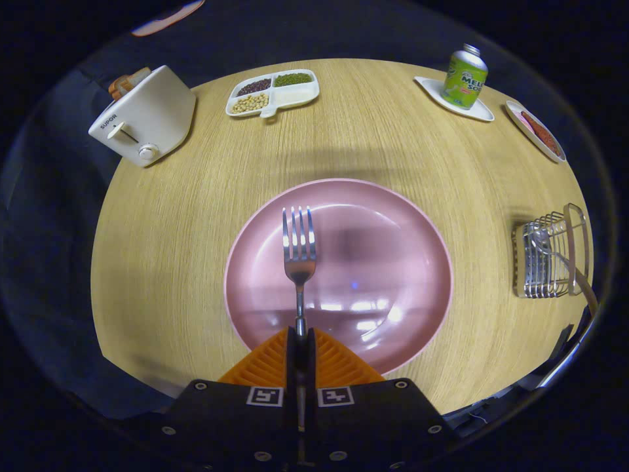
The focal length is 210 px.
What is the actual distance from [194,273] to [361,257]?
19.0cm

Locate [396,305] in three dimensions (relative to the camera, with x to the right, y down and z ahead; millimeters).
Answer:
(77, 74, 181)

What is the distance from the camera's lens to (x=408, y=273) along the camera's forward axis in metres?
0.186

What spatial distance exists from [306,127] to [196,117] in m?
0.230

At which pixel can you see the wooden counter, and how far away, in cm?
[179,236], 24.0 cm

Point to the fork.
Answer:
(299, 252)

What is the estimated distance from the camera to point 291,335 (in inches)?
4.91

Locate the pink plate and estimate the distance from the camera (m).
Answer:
(401, 276), 0.187 m

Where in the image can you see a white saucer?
(484,112)

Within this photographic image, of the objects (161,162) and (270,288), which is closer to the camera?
(270,288)

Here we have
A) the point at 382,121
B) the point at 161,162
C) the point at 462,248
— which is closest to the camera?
the point at 462,248

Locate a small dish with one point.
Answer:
[535,131]

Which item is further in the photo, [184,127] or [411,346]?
[184,127]

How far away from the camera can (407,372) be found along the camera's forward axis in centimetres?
16.8

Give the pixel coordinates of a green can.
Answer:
(463,78)

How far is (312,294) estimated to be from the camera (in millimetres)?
194

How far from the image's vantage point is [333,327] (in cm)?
18.4

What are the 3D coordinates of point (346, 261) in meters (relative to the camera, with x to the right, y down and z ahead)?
(0.031, 0.028, 0.198)

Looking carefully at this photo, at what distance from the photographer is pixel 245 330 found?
0.578ft

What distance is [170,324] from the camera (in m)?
0.213

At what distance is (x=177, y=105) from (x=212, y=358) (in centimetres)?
42.5

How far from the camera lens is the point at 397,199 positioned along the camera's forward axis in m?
0.181

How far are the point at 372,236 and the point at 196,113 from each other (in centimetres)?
40.4
